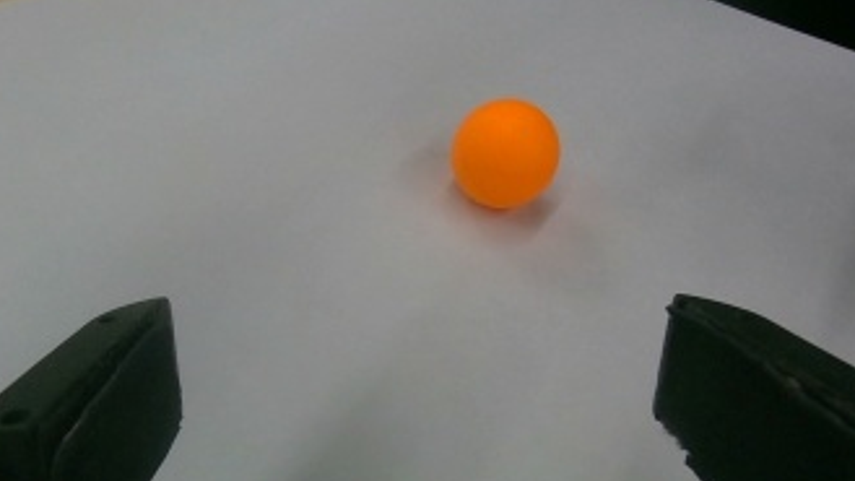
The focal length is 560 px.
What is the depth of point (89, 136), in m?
0.23
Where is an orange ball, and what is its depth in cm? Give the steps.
Location: (505, 139)
Edges: (453, 154), (560, 154)
Span in the image = 560 - 453 = 107 px
Actual span: about 3.7 cm
Distance = focal length * actual span / span in the image = 560 * 3.7 / 107 = 19.4 cm
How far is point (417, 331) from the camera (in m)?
0.18
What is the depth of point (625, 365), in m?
0.18
